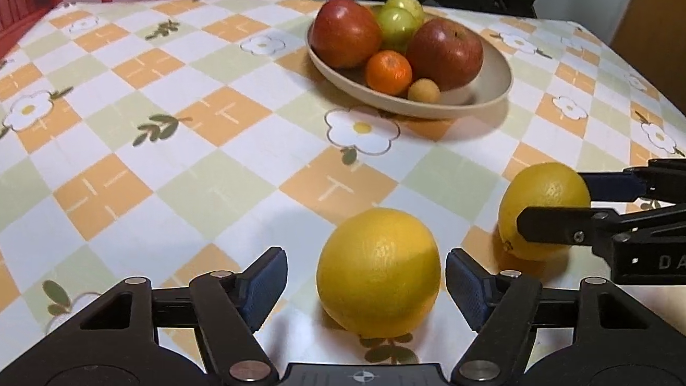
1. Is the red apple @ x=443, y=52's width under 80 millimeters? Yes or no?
yes
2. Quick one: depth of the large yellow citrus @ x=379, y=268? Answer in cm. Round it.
15 centimeters
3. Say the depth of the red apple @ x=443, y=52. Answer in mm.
297 millimeters
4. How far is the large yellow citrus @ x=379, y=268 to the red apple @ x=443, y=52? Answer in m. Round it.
0.20 meters
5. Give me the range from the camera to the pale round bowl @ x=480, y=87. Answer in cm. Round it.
35 centimeters
